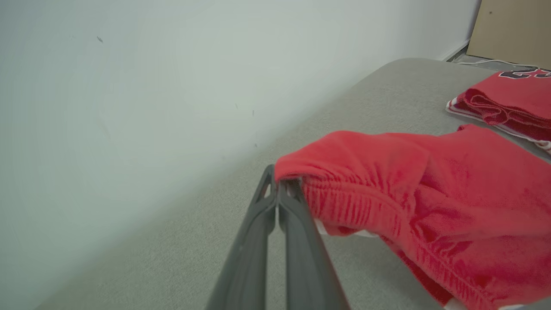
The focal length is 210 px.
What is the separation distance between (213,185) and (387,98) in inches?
14.33

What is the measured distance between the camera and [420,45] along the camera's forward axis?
0.79 m

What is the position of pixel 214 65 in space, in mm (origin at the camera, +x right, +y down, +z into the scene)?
(-115, -162, 406)

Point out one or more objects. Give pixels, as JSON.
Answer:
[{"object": "garment", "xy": [430, 194]}]

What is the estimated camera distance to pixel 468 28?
3.198ft

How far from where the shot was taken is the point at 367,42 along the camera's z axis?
2.027 ft

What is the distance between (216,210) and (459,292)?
272 millimetres

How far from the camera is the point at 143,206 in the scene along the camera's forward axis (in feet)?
1.45

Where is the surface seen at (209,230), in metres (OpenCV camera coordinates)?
(-0.086, 0.110, 0.283)

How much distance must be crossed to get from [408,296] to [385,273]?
0.02 metres

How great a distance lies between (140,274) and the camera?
0.863 ft

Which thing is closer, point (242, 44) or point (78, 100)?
point (78, 100)

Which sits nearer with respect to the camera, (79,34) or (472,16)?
(79,34)

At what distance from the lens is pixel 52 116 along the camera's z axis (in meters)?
0.30

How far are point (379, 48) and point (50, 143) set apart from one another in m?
0.83

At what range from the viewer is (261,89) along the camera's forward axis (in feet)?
1.60

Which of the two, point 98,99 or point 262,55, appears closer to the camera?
point 98,99

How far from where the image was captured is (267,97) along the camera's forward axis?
0.51m
